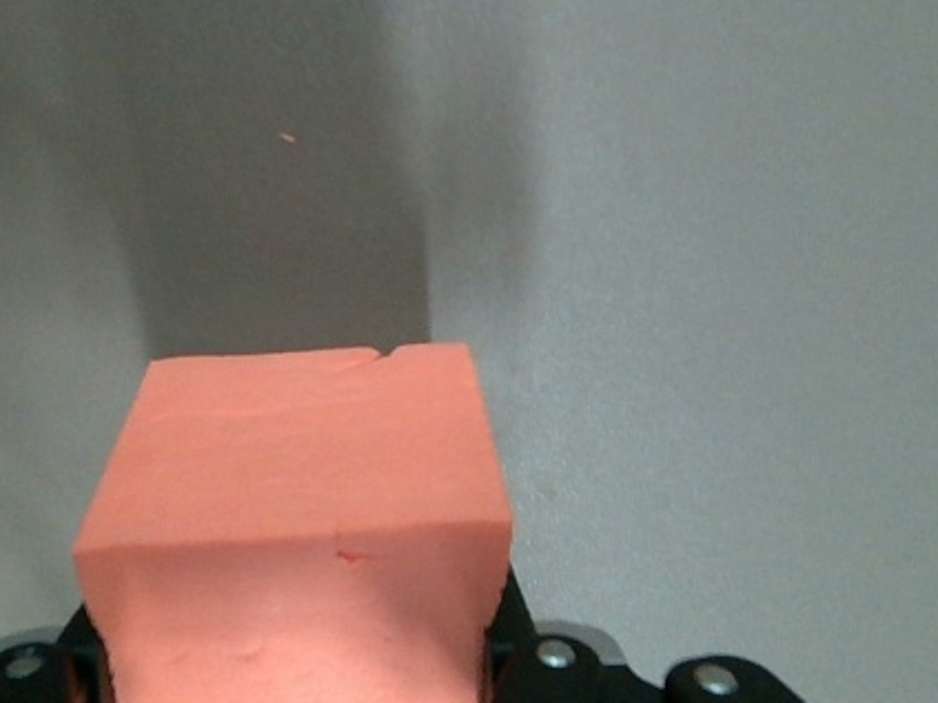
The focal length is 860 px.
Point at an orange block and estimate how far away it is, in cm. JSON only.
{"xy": [300, 528], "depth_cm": 12.0}
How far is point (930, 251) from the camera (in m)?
0.20
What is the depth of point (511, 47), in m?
0.19
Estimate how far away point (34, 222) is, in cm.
20.6
